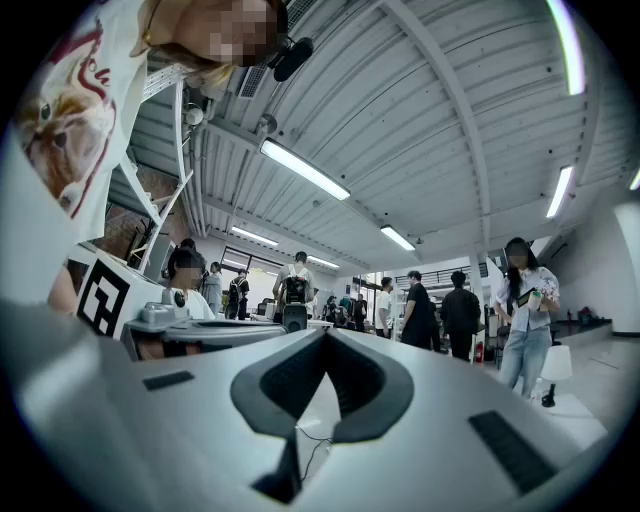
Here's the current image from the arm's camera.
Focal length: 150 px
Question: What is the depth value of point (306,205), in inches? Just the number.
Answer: 113

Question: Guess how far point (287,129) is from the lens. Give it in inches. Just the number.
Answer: 59

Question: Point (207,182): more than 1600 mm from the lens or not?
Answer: yes

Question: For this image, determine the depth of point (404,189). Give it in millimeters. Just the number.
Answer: 2117

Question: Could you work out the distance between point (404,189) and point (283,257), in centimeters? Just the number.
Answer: 439

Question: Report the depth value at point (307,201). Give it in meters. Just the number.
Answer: 2.76

